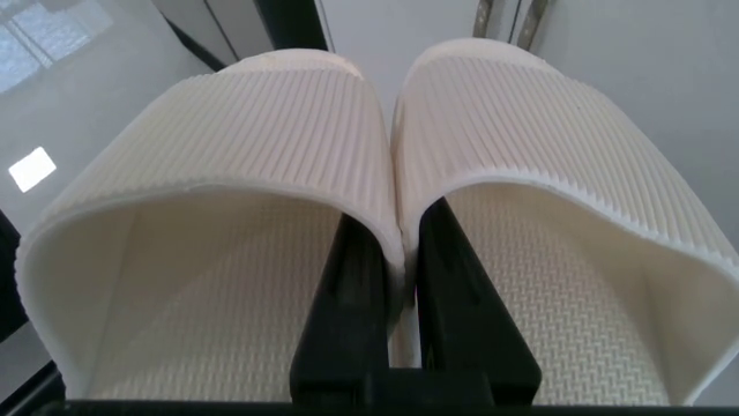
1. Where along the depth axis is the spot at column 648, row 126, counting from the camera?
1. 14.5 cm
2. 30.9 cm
2
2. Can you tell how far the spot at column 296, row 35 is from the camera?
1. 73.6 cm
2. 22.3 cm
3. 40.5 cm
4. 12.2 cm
1
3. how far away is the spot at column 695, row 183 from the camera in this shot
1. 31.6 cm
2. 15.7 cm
1
